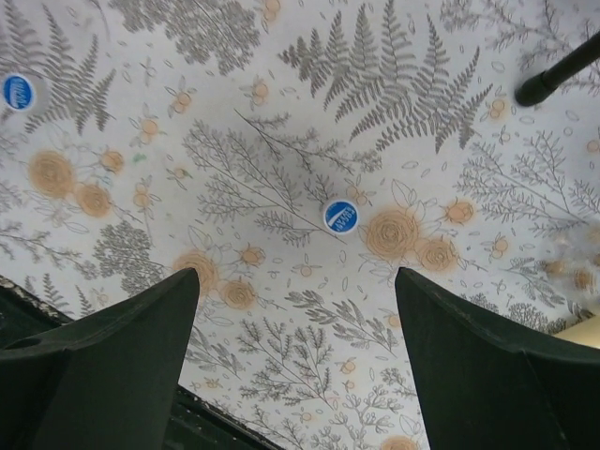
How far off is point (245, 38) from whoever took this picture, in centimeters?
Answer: Approx. 27.2 centimeters
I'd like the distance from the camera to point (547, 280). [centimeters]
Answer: Approx. 30.1 centimeters
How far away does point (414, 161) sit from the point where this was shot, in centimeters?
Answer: Approx. 28.5 centimeters
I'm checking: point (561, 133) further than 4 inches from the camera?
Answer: Yes
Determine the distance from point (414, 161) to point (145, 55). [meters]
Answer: Approx. 0.223 meters
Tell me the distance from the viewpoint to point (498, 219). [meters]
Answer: Approx. 0.292 meters
